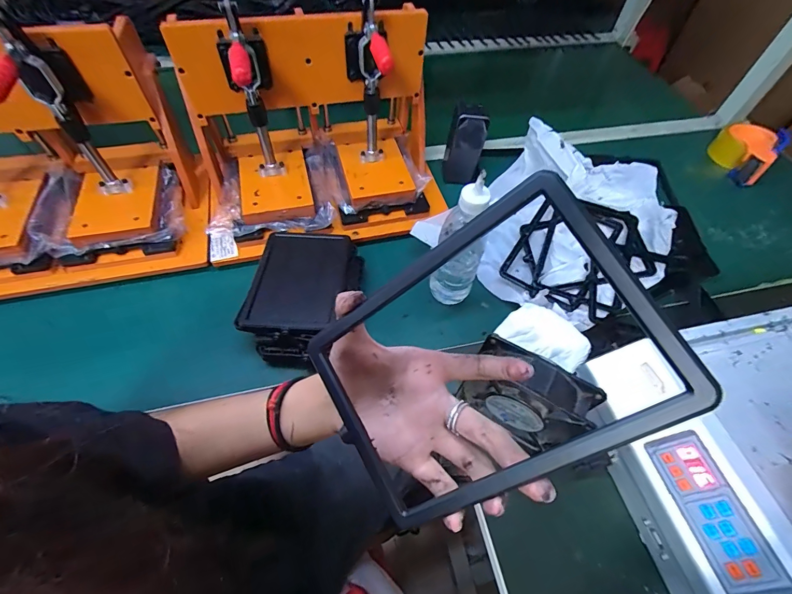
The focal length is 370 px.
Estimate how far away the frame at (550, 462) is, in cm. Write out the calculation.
Edges: (359, 452), (650, 296)
Actual size ≈ 16.6 cm
Size in pixels = √((650 − 359)² + (452 − 296)²) = 330 px
Depth = focal length × actual size ÷ size in pixels = 370 × 16.6 ÷ 330 = 18.6 cm
